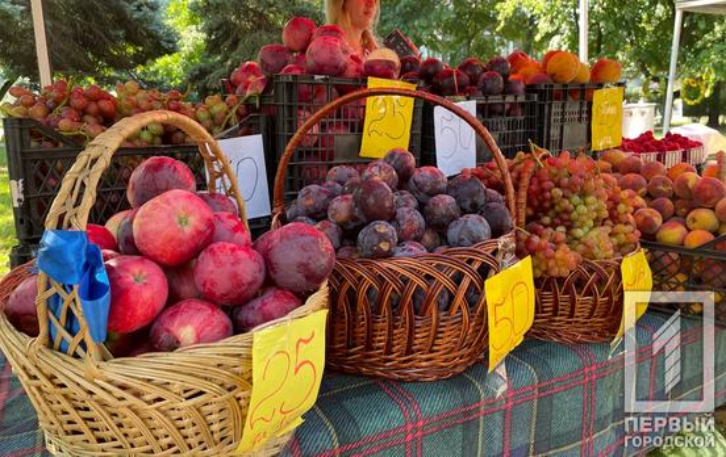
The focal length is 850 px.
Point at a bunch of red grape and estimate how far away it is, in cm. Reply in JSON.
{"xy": [575, 216], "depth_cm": 133.8}
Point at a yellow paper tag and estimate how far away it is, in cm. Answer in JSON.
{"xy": [284, 377], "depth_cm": 89.0}
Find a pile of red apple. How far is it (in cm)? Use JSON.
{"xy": [190, 267], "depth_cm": 95.8}
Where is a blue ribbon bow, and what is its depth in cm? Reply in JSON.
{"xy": [80, 272], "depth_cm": 80.9}
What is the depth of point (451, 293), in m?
1.087
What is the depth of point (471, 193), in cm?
119.6
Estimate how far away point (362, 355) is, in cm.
110.8
